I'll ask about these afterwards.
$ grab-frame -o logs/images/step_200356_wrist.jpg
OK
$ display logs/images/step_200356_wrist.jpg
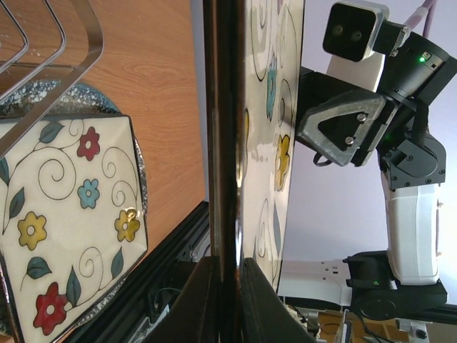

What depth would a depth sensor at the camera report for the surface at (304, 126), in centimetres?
19.9 cm.

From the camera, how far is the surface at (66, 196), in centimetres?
29.4 cm.

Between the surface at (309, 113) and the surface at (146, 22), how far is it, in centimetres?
42.0 cm.

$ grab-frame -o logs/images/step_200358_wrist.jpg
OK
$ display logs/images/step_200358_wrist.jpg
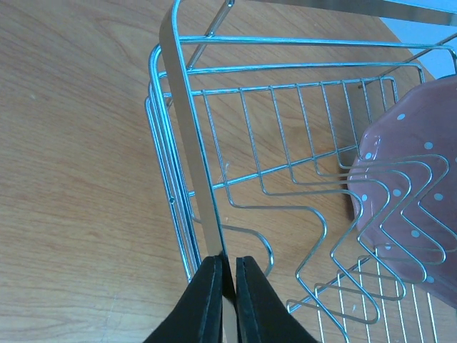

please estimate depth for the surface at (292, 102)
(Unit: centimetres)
26.1 cm.

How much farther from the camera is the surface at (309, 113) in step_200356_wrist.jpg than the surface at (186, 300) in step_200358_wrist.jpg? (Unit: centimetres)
13.4 cm.

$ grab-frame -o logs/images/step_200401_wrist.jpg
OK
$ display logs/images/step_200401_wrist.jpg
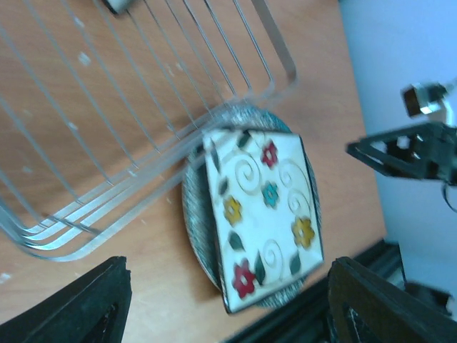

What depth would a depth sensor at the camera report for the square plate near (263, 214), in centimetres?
37.7 cm.

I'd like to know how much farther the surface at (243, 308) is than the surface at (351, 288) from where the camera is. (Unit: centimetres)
23.3 cm.

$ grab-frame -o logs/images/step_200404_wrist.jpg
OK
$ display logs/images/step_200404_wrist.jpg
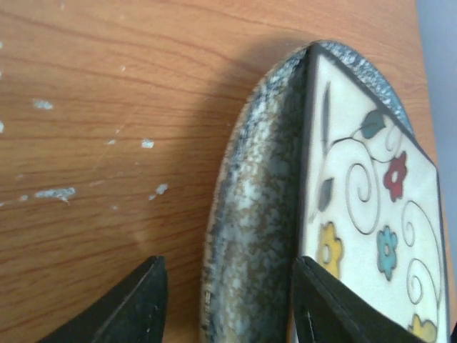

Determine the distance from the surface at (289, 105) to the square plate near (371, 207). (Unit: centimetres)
9.4 cm.

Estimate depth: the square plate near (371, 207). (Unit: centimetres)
17.9 cm.

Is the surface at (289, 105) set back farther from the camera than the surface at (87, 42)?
Yes.

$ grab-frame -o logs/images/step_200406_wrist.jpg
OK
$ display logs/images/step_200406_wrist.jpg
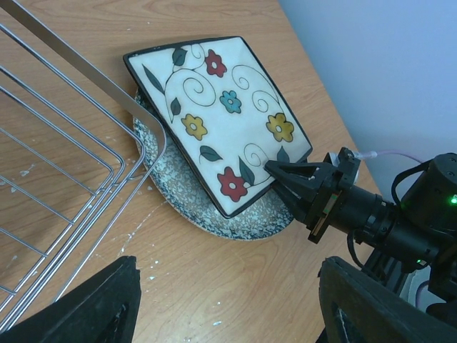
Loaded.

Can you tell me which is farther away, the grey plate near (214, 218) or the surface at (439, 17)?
The surface at (439, 17).

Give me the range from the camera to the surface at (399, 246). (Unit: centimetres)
29.4 cm.

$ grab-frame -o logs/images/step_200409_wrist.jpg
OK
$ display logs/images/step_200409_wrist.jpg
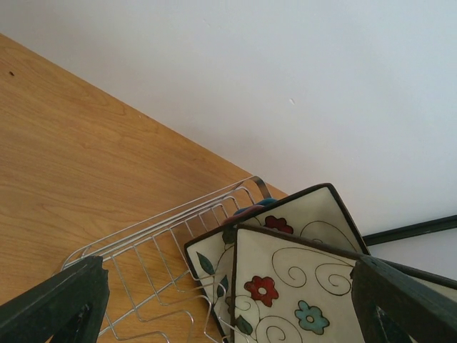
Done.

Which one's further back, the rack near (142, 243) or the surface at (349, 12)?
The rack near (142, 243).

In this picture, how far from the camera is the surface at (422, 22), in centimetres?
32.7 cm.

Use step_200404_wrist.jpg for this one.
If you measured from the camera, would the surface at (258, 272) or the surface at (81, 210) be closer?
The surface at (81, 210).

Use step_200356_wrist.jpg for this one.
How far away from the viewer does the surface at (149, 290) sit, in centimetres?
47.9 cm.

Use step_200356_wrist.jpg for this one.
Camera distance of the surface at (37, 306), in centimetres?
25.5 cm.

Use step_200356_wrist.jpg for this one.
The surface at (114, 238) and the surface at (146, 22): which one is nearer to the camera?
The surface at (114, 238).

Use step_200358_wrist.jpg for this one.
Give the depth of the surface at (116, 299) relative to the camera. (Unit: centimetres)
17.5 cm.

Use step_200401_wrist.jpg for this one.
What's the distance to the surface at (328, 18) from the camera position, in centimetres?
69.3 cm.

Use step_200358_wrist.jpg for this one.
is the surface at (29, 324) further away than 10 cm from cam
Yes.

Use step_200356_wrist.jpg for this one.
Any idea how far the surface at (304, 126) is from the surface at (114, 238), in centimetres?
29.2 cm.

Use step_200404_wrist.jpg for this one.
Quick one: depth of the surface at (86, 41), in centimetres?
9.5 cm.

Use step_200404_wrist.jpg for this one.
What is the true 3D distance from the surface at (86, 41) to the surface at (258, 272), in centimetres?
10.9 cm.

